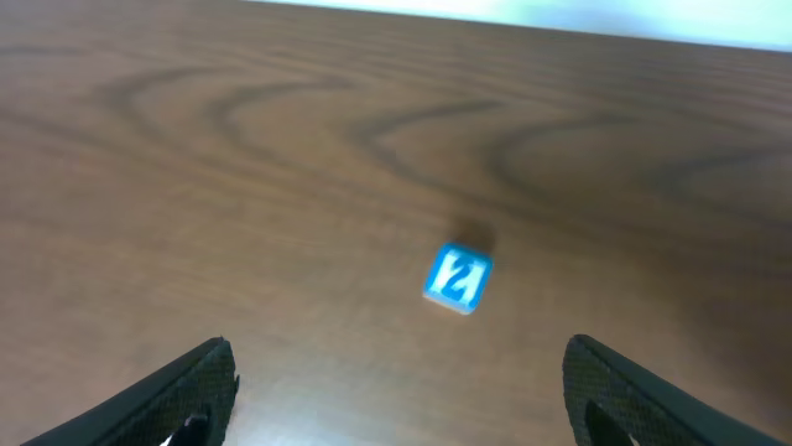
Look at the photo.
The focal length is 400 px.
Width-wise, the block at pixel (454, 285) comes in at 3.0 cm.
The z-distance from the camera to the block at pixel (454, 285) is 22.1 cm.
